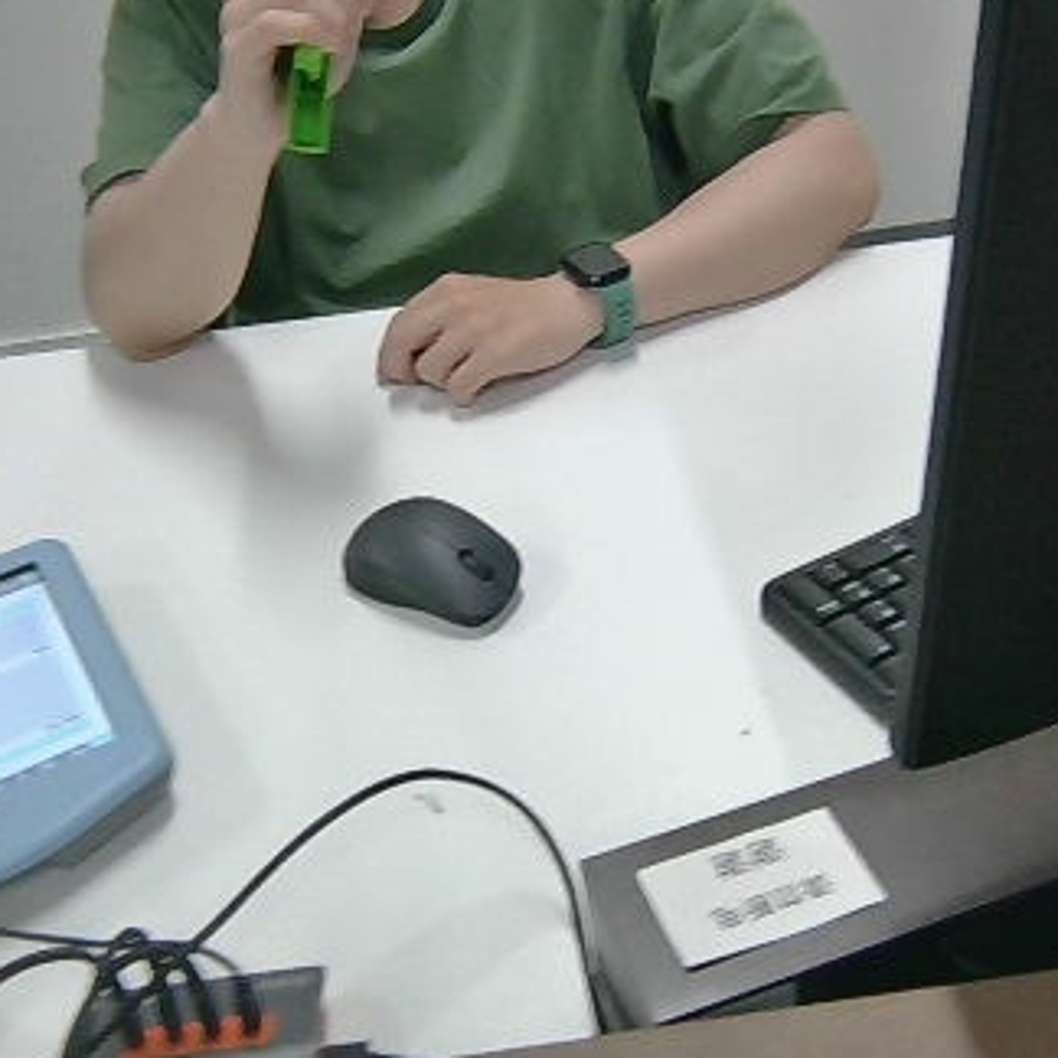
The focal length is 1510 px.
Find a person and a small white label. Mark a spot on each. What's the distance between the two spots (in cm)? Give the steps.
Person: pixel (481, 66), depth ≈ 107.2 cm
Small white label: pixel (755, 886), depth ≈ 55.9 cm
Difference in the image plane ≈ 48.6 cm
Depth difference = 107.2 - 55.9 = 51.3 cm
Distance = √(difference in the image plane² + depth difference²) = √(48.6² + 51.3²) = 70.7 cm
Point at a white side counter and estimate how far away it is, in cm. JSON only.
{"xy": [517, 680], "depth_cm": 76.0}
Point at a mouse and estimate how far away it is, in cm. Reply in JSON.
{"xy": [432, 560], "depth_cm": 79.8}
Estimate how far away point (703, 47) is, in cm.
106.1
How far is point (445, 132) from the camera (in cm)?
108.7
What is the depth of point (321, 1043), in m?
0.578
